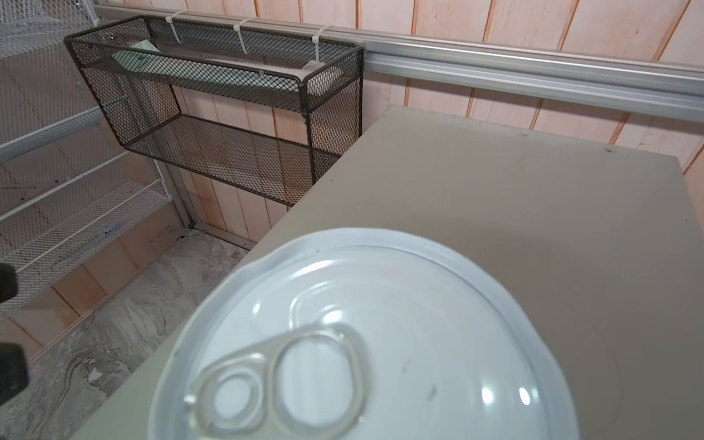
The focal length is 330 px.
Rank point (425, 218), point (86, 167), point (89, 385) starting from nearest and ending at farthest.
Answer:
point (425, 218) < point (89, 385) < point (86, 167)

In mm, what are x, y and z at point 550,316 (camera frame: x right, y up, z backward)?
(85, -39, -138)

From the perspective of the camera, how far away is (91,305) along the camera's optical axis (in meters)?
0.630

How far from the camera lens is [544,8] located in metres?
0.306

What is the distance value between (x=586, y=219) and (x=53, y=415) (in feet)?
2.174

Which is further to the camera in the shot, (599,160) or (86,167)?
(86,167)

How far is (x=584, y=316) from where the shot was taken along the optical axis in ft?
0.452

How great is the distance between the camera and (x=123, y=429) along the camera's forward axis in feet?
0.355

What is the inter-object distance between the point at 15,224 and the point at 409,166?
2.006 ft

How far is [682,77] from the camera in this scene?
25.7 cm

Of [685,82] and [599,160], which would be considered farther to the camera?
[685,82]

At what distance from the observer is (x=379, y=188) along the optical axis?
0.680ft

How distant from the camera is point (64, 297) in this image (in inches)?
22.95

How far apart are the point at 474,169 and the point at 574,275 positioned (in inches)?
3.55

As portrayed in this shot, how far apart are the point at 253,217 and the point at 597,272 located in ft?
1.993

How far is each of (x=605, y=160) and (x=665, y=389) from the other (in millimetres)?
155

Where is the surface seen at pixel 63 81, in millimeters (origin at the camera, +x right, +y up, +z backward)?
(-443, 198, -511)

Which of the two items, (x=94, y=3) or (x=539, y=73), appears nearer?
(x=539, y=73)

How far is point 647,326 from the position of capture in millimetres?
134

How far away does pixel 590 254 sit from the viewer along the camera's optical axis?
0.533ft

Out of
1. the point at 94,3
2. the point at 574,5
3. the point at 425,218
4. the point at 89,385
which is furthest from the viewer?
the point at 94,3

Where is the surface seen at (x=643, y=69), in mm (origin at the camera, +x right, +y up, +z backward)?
(231, 110, -268)

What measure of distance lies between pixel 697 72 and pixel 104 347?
30.62 inches
